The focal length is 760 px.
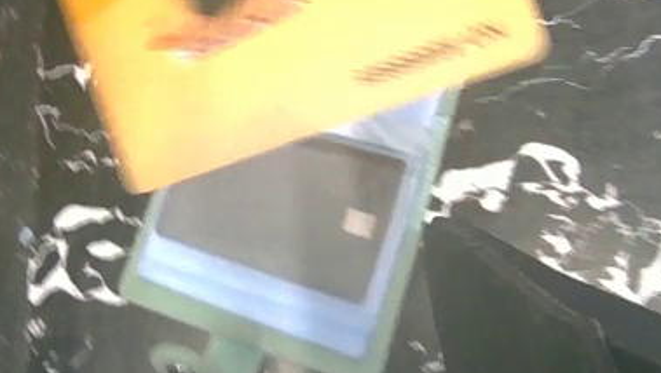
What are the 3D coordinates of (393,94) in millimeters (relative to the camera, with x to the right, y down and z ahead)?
(10, -15, 129)

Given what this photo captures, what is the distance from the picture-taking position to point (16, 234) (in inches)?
12.21

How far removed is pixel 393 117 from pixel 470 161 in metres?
0.032

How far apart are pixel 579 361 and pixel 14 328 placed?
0.872ft

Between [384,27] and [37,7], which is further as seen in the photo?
[37,7]

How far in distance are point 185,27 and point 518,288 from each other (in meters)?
0.076

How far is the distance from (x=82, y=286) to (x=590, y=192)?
0.194 meters

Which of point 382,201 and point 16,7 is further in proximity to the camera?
point 16,7

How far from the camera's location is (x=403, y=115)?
28.5 centimetres

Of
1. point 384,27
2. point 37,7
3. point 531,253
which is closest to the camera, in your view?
point 384,27

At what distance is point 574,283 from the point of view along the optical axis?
0.109 metres

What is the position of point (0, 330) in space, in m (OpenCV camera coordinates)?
(-0.137, 0.060, 0.303)

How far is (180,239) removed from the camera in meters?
0.290

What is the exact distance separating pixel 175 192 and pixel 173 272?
0.031 meters

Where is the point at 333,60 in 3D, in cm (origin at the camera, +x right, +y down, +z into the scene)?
(0.0, -2.2, 13.1)

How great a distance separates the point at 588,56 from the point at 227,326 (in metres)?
0.164

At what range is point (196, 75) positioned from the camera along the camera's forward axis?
0.142 meters

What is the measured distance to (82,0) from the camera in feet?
0.484

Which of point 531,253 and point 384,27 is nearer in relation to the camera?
point 384,27

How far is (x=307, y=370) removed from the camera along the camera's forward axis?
0.278 meters

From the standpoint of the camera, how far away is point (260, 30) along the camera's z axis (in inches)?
5.31

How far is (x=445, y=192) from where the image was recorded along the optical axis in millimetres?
284

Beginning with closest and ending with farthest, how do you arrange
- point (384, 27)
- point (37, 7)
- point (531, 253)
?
point (384, 27)
point (531, 253)
point (37, 7)
